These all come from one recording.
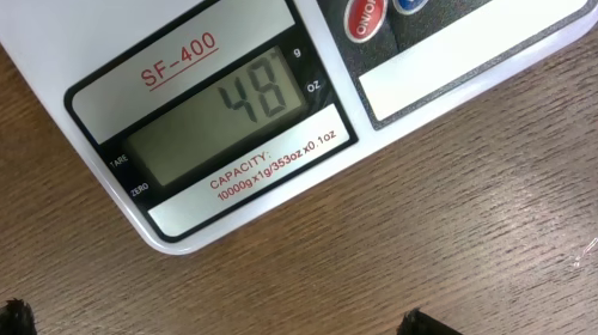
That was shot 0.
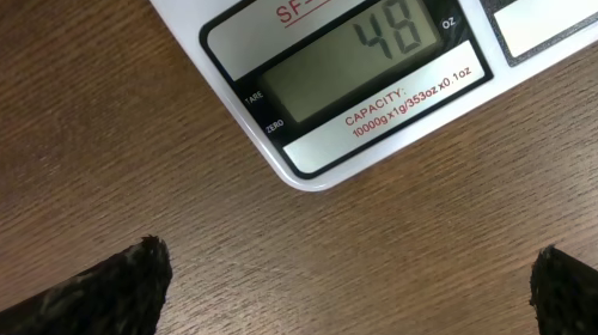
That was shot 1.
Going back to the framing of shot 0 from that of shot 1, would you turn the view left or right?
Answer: right
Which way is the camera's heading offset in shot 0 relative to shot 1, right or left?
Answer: right
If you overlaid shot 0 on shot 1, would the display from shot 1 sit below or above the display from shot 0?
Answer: above
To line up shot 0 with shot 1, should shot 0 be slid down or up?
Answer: up
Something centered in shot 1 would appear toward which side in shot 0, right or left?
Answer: left
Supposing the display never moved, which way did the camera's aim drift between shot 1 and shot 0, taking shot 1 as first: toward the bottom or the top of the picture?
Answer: the top
